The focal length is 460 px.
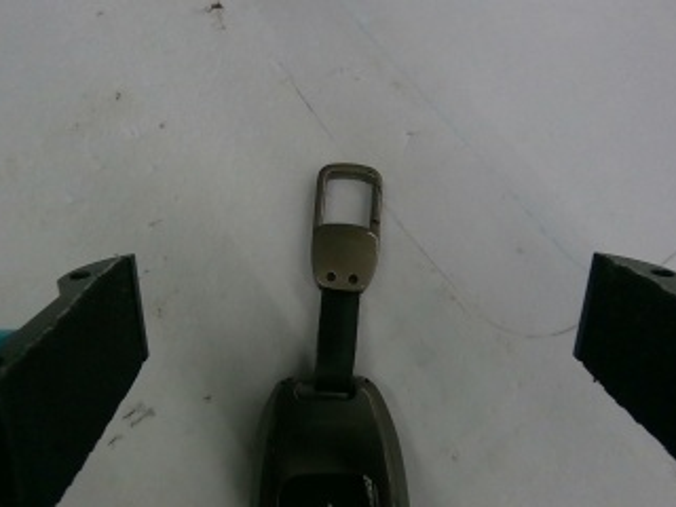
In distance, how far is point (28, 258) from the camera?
0.463 ft

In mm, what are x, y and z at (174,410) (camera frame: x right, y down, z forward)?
(-48, 46, 132)

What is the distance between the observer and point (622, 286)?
0.084 m

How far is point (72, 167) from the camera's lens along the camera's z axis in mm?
149

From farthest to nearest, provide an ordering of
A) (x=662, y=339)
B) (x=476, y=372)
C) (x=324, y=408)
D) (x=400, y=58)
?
1. (x=400, y=58)
2. (x=476, y=372)
3. (x=324, y=408)
4. (x=662, y=339)

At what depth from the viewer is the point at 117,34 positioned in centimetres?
16.3

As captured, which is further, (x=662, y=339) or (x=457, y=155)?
(x=457, y=155)

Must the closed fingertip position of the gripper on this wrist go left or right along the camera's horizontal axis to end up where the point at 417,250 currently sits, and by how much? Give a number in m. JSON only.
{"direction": "right", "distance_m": 0.023}

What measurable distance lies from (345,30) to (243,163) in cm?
6.3

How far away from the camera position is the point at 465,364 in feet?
0.456

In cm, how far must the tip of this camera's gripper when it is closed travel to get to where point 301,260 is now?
3.5

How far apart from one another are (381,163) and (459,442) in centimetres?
8.9

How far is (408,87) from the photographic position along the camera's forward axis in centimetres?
16.2

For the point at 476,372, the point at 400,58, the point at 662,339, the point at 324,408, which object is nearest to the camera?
the point at 662,339

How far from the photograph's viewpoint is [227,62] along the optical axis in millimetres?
162

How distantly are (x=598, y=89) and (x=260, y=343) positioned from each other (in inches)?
5.66

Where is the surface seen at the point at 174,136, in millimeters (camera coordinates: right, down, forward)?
(-56, -40, 154)

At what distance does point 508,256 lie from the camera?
0.484ft

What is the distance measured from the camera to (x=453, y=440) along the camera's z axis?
13.4 centimetres

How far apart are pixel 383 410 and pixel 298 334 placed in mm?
33

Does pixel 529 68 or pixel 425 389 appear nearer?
pixel 425 389

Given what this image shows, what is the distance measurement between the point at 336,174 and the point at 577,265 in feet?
0.265

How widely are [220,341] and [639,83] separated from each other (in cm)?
16.7

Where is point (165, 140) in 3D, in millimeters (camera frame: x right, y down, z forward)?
(-59, -39, 153)

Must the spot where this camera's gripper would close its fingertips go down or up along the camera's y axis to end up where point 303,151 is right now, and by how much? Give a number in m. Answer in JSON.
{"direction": "up", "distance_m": 0.041}

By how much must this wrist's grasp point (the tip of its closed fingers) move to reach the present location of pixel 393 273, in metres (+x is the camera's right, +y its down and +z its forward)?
(0.015, 0.000, 0.032)
